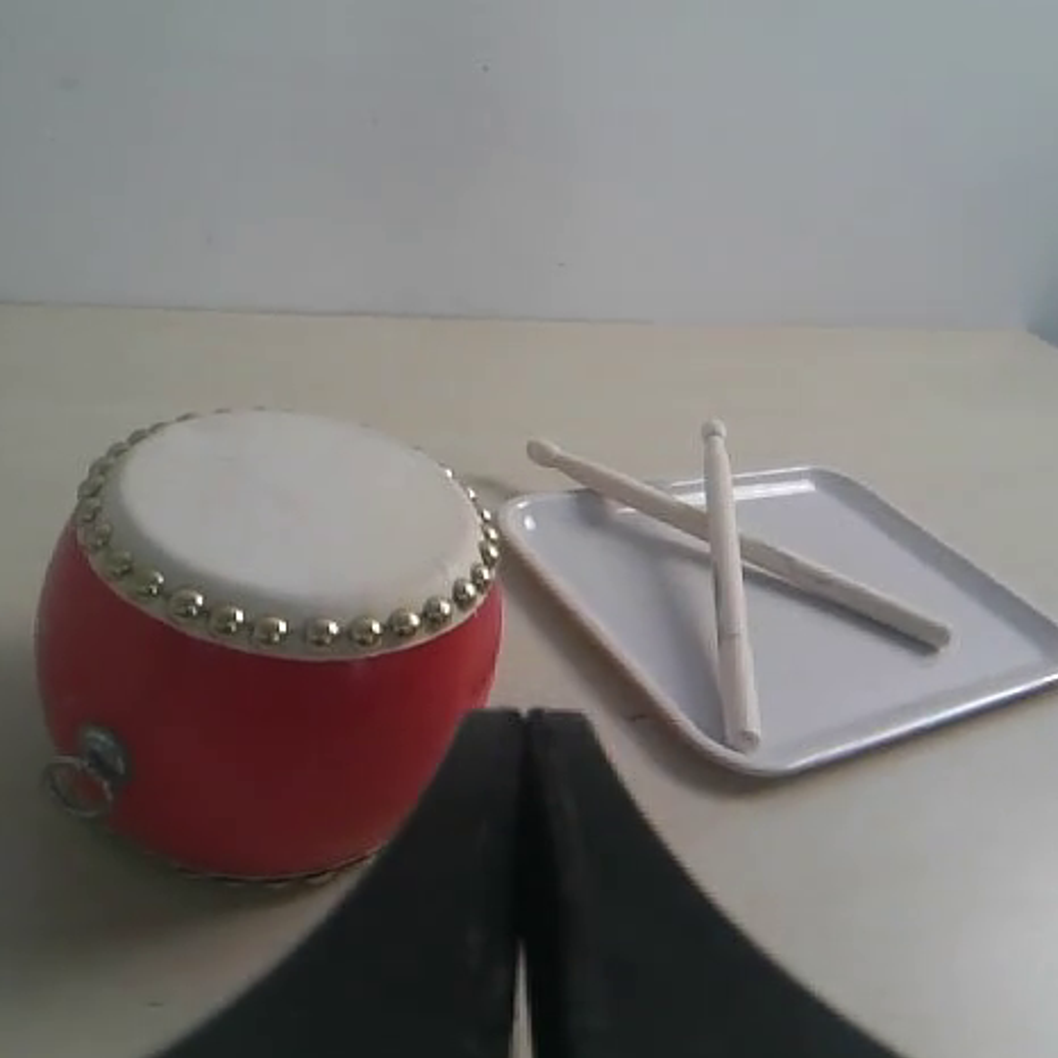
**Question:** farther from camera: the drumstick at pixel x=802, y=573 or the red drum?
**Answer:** The drumstick.

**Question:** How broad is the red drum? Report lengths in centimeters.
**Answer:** Approximately 13 centimeters.

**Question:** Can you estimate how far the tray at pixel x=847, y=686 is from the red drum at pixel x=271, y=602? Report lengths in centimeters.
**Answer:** Approximately 30 centimeters.

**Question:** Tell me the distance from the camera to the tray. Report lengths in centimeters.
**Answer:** Approximately 50 centimeters.

